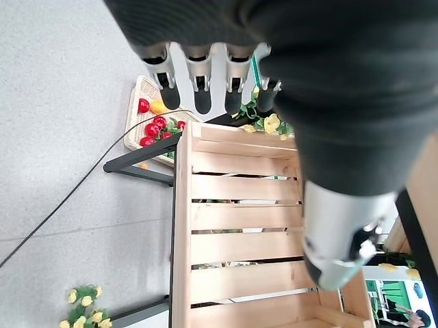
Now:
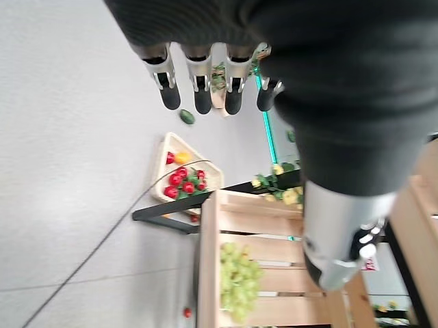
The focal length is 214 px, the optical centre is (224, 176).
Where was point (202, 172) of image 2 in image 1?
[184, 123]
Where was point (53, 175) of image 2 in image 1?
[0, 118]
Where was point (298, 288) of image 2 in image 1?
[281, 224]
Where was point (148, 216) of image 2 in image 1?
[121, 167]
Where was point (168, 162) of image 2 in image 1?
[142, 111]
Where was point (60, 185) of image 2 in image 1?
[10, 130]
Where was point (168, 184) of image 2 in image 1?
[144, 135]
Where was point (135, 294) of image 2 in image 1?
[115, 246]
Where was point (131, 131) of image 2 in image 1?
[93, 71]
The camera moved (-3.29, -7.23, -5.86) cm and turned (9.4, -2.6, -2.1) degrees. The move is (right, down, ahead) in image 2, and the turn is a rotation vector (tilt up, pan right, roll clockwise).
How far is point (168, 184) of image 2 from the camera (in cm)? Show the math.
Same point in image 1: (144, 135)
Lens distortion: small
With the camera's turn undone = (144, 135) rotated by (-9.4, 2.6, 2.1) degrees = (157, 168)
Disparity in y = 168 − 184 = -16 px
Pixels from centre = 168 − 176 = -8 px
Depth = (focal length × move down − pixels from centre × move ahead) ÷ disparity = (214 × (-7.23) − (-8) × (-5.86)) ÷ (-16) = (-1547.22 − 46.88) ÷ (-16) = -1594.1 ÷ (-16) = 99.6 cm
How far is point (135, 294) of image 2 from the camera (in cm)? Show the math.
Same point in image 1: (115, 246)
Lens distortion: small
With the camera's turn undone = (115, 246) rotated by (-9.4, 2.6, 2.1) degrees = (117, 281)
Disparity in x = 117 − 135 = -18 px
Pixels from centre = 117 − 224 = -107 px
Depth = (focal length × move right − pixels from centre × move ahead) ÷ disparity = (214 × (-3.29) − (-107) × (-5.86)) ÷ (-18) = (-704.06 − 627.02) ÷ (-18) = -1331.08 ÷ (-18) = 73.9 cm
